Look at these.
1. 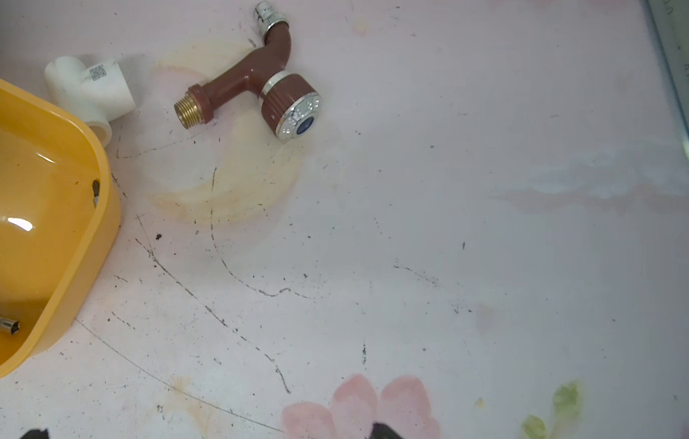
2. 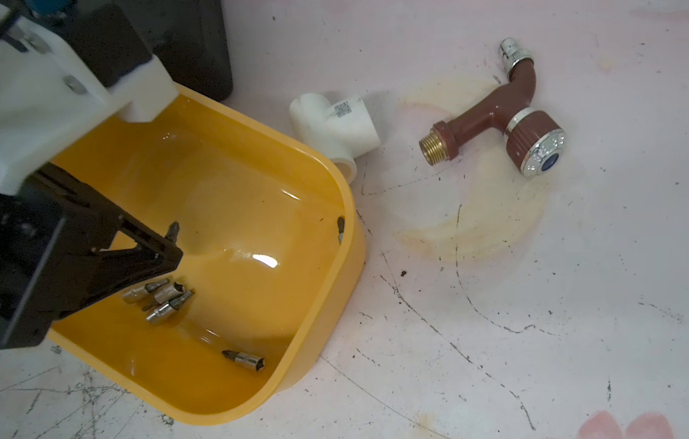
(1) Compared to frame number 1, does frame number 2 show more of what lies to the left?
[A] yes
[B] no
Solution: A
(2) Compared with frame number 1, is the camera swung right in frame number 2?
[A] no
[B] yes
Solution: A
